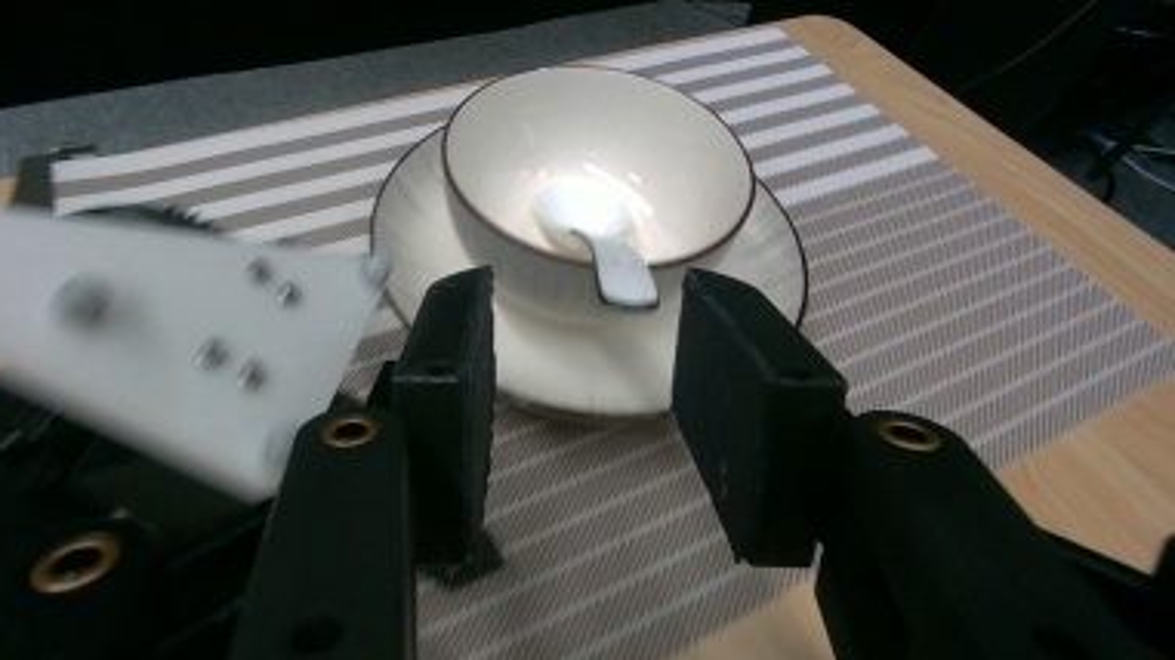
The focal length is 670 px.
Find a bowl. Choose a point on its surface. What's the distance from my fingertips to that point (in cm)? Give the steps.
Where the fingertips would meet: at (572, 334), depth: about 11.2 cm
Bowl: at (596, 165), depth: about 29.5 cm
Ahead = object depth - fingertip depth = 29.5 - 11.2 = 18.3 cm
Right of the fingertips: about 2.5 cm
Down from the fingertips: about -6.4 cm
Distance = sqrt(ahead^2 + right^2 + down^2) = sqrt(18.3^2 + 2.5^2 + (-6.4)^2) = 19.5 cm
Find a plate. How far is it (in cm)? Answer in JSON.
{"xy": [581, 368], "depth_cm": 26.5}
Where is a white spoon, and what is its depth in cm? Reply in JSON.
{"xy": [581, 211], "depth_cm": 28.6}
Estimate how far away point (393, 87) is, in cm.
142.6
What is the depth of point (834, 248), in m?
0.331
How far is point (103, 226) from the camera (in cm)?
10.3
